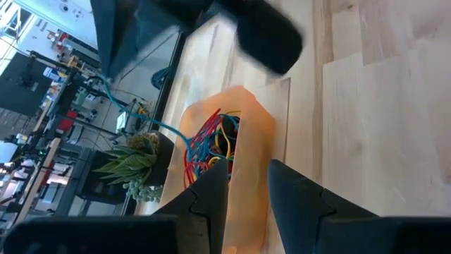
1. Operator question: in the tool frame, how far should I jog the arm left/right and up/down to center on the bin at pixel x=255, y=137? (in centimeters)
To center the bin at pixel x=255, y=137 on the tool axis, the gripper moves 2.1 centimeters to the right and 4.1 centimeters down.
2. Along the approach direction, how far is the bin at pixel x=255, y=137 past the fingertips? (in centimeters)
The gripper's remaining advance to be level with the bin at pixel x=255, y=137 is 14.1 centimeters.
